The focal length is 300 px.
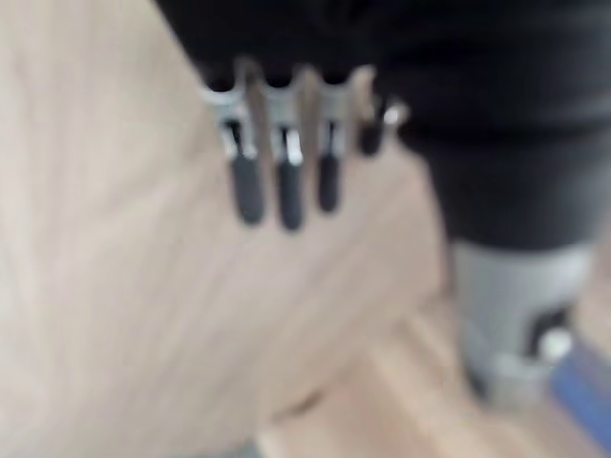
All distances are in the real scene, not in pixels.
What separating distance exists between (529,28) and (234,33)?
59 mm

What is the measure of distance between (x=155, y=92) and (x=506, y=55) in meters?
0.125

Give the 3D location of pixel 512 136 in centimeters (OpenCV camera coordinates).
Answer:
(4.3, -2.4, 6.5)

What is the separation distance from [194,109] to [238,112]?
0.086 feet

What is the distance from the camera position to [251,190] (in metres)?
0.145

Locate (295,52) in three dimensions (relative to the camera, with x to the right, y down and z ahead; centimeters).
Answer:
(-0.4, -4.6, 7.1)

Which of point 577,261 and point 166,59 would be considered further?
point 166,59

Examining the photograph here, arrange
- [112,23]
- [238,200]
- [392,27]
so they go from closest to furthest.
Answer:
[392,27]
[112,23]
[238,200]

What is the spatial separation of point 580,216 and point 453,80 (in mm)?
46

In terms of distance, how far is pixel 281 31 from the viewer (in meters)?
0.072

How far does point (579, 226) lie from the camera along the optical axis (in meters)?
0.074

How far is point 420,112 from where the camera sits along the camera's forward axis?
2.85 inches

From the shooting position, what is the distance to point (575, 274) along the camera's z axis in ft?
0.263

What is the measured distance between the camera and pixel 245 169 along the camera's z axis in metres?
0.138

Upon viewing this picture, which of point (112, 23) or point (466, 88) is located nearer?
point (466, 88)

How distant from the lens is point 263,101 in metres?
0.140

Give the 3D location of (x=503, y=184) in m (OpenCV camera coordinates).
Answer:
(0.045, -0.015, 0.071)

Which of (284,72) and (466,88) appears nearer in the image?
(466,88)

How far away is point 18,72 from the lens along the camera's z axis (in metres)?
0.101

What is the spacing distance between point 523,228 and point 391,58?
5.2cm

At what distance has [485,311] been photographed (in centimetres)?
9.4

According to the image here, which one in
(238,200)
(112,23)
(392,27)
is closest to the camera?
(392,27)

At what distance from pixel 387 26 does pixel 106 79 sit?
108 mm
